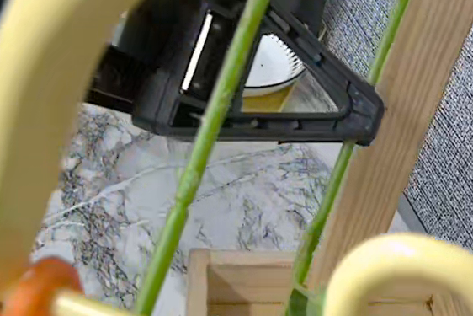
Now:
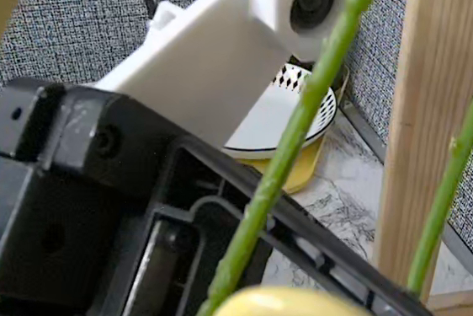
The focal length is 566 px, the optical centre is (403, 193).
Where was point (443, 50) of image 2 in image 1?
[435, 10]
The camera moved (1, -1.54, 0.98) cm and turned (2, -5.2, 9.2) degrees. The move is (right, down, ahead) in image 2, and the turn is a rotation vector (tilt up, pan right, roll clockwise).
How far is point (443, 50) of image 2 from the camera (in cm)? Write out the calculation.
Match in image 1: (435, 10)
Lens distortion: small, but non-square pixels can throw off triangulation
Depth ≈ 30.9 cm
